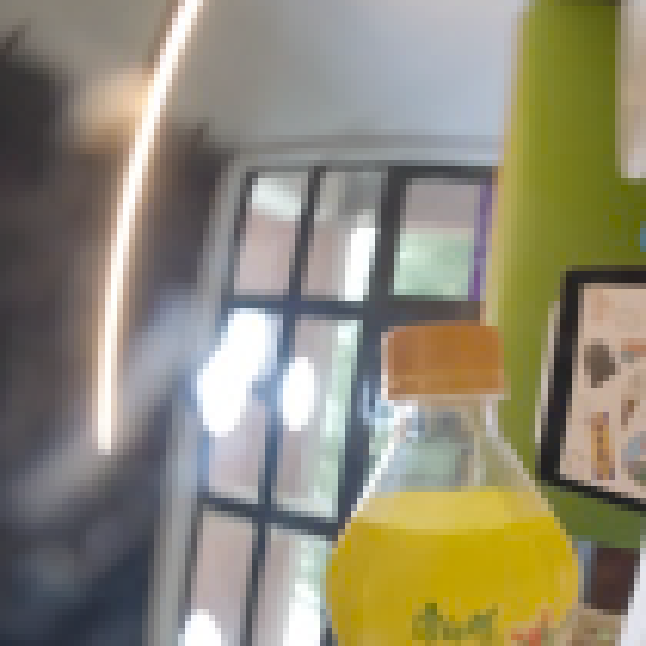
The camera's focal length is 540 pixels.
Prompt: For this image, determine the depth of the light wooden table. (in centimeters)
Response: Light wooden table not visible.

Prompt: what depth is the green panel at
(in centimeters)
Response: 103

